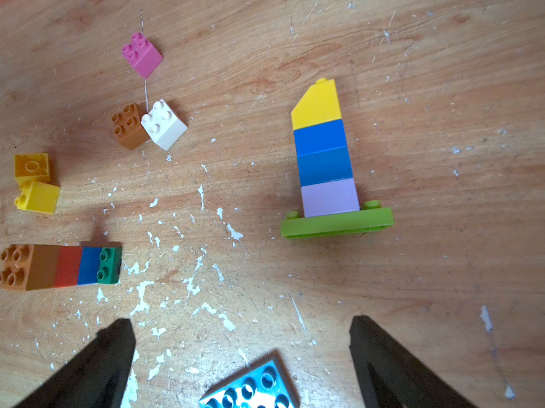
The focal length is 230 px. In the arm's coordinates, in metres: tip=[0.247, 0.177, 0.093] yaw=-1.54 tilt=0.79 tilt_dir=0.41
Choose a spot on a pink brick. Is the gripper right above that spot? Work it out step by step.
Pink brick: pixel (140, 53)
Spot straight below the gripper: (280, 300)
Gap right in the image ≈ -0.144 m
Gap up in the image ≈ 0.233 m
Image right, in the arm's axes = (cos(yaw), sin(yaw)) = (cos(-1.54), sin(-1.54)) = (0.031, -1.000)
Image up, in the arm's axes = (-sin(yaw), cos(yaw)) = (1.000, 0.031)
Move = gap right × image right + gap up × image up = -0.144 × (0.031, -1.000) + 0.233 × (1.000, 0.031) = (0.229, 0.151) m
New position = tip + move = (0.247, 0.177) + (0.229, 0.151) = (0.476, 0.328) m
Length of the move = √(0.229² + 0.151²) = 0.274 m
Lined up (within 0.02 m)? 0.274 ≥ 0.02, so no
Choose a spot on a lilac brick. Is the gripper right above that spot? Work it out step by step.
Lilac brick: pixel (331, 197)
Spot straight below the gripper: (280, 300)
Gap right in the image ≈ 0.039 m
Gap up in the image ≈ 0.063 m
Image right, in the arm's axes = (cos(yaw), sin(yaw)) = (cos(-1.54), sin(-1.54)) = (0.031, -1.000)
Image up, in the arm's axes = (-sin(yaw), cos(yaw)) = (1.000, 0.031)
Move = gap right × image right + gap up × image up = 0.039 × (0.031, -1.000) + 0.063 × (1.000, 0.031) = (0.064, -0.037) m
New position = tip + move = (0.247, 0.177) + (0.064, -0.037) = (0.311, 0.140) m
Length of the move = √(0.064² + (-0.037)²) = 0.074 m
Lined up (within 0.02 m)? 0.074 ≥ 0.02, so no
